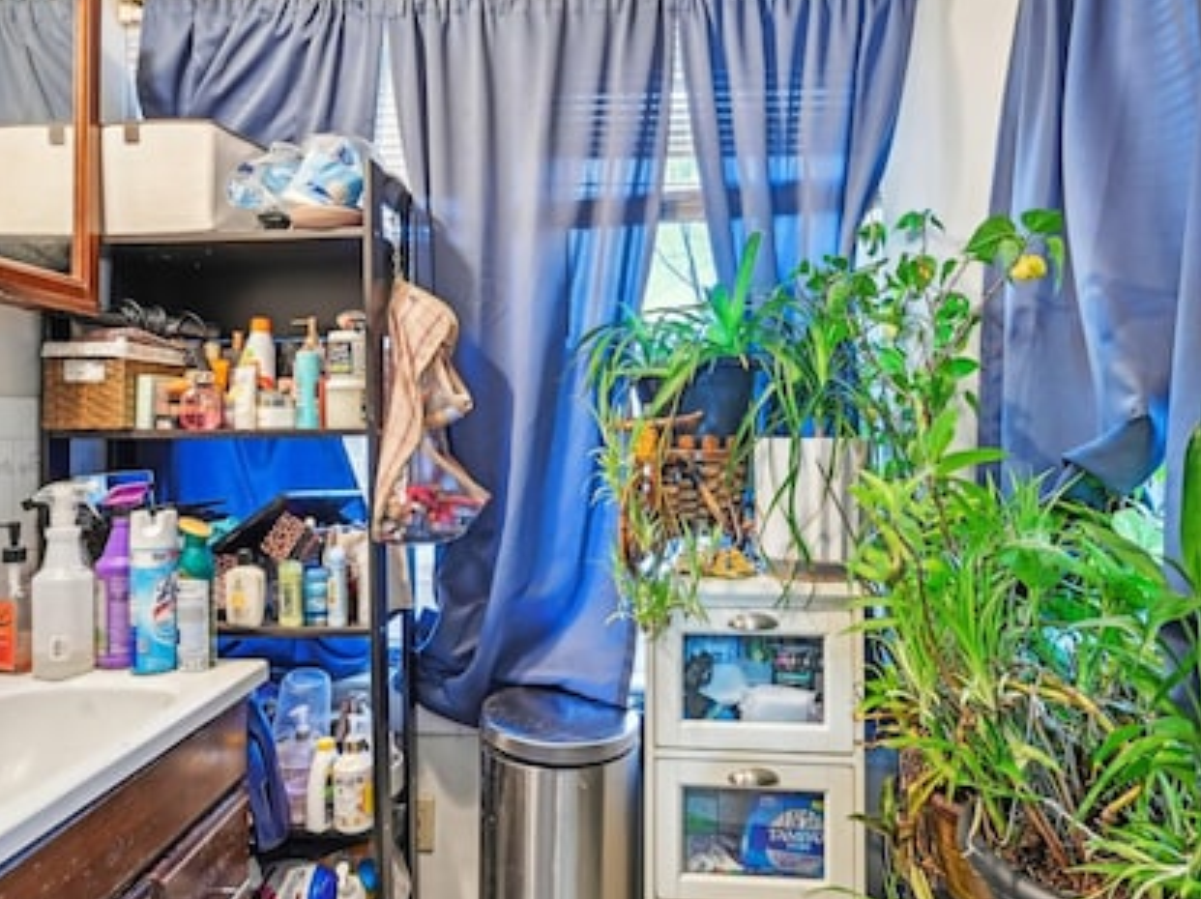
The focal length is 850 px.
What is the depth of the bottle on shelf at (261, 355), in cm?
164.4
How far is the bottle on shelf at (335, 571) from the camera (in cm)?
161.4
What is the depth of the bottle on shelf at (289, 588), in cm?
161.2
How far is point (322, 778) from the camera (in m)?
1.576
